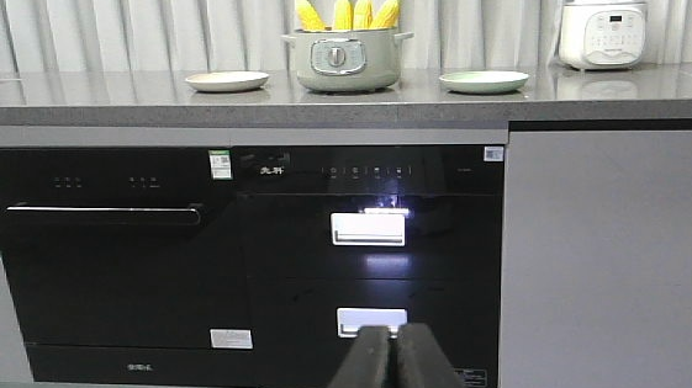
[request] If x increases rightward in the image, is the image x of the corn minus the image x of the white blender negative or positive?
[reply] Negative
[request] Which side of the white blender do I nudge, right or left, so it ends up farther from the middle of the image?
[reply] Left
